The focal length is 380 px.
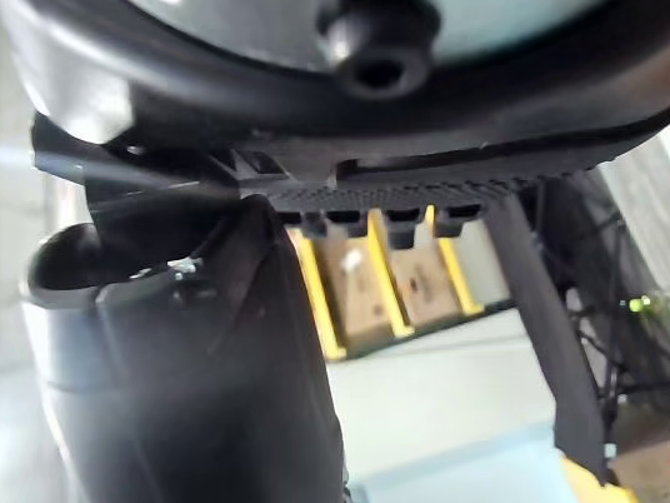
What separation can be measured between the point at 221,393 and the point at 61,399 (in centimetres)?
2.4

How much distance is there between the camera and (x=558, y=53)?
0.049 meters

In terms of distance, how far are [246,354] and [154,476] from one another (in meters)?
0.024

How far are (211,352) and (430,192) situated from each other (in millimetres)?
53

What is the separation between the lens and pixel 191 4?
0.134ft

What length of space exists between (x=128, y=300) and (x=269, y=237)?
1.06 inches

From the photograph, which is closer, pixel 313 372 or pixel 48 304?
pixel 48 304

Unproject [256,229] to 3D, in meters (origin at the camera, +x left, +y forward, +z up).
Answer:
(0.014, 0.069, 0.004)

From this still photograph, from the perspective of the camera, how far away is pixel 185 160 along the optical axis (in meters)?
0.062

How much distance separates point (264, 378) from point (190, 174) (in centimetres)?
3.7

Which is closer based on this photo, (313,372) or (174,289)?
(174,289)

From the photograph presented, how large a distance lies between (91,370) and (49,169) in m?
0.036

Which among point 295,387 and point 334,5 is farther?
point 295,387

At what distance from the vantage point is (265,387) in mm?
67

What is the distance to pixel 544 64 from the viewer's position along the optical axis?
0.162 feet

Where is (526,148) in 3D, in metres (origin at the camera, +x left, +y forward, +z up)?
(-0.032, 0.063, 0.017)

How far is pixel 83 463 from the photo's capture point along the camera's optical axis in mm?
61

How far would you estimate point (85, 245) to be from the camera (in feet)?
0.232

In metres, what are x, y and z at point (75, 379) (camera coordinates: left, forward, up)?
(0.039, 0.056, -0.019)

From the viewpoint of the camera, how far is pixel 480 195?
0.082 metres

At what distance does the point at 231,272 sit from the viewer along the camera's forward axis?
0.202 feet
